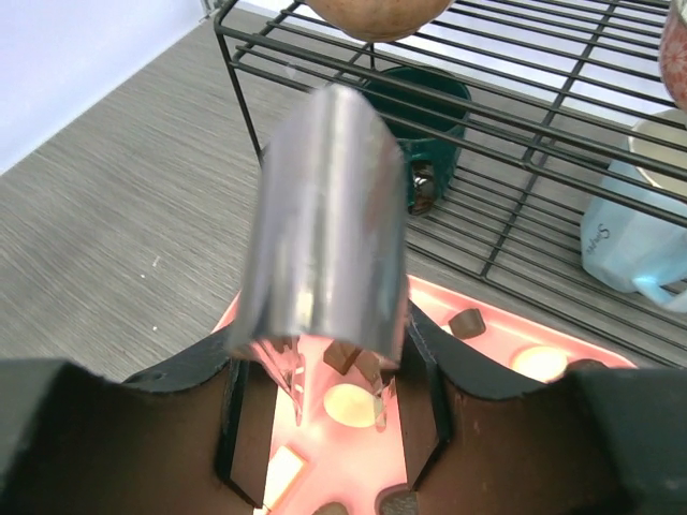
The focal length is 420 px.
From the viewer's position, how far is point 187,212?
1.341 feet

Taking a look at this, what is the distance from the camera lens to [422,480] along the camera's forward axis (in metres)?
0.092

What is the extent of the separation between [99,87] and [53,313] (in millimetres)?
371

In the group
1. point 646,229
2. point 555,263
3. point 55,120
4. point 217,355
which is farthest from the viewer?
point 55,120

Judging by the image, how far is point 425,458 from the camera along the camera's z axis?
86mm

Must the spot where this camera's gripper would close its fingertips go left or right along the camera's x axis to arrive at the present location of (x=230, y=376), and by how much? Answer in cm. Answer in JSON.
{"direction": "left", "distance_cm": 2.0}

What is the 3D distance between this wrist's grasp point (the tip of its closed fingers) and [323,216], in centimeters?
7.6

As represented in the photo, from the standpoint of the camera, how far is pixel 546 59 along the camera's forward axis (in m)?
0.439

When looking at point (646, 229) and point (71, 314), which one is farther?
point (71, 314)

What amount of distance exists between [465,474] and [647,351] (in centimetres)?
30.5

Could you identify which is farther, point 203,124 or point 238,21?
point 238,21

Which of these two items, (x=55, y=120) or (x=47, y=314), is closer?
(x=47, y=314)

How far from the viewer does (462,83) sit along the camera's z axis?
323 millimetres

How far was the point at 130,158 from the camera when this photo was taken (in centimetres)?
45.7

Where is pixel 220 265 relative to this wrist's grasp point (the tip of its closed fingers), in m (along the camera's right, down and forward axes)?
(-0.108, -0.010, 0.224)

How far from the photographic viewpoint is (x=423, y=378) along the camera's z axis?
0.089 meters

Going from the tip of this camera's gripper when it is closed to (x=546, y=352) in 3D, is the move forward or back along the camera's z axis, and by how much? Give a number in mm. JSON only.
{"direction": "forward", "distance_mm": 145}

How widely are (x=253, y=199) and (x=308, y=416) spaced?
0.703 ft

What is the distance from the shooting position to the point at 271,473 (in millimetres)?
268

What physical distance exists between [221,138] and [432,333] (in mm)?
414

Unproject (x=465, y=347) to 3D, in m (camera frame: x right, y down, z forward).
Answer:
(0.028, 0.021, 0.098)

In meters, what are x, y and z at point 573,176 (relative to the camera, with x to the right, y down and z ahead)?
(0.212, -0.075, 0.388)

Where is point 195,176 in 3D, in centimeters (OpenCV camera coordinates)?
(-15.4, -8.3, 43.3)

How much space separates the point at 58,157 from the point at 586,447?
0.568m

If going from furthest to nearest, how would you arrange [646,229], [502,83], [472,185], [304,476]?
[502,83] > [472,185] > [304,476] > [646,229]

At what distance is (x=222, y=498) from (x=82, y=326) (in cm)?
33.9

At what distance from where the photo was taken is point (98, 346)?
34.3 centimetres
